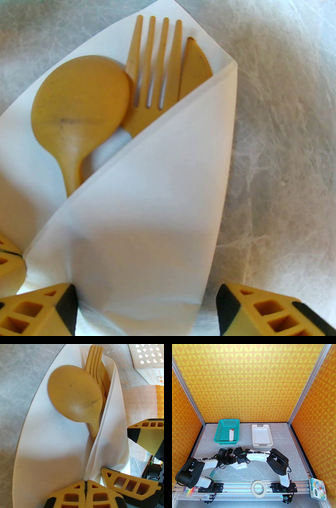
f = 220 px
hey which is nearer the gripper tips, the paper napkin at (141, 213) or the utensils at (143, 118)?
paper napkin
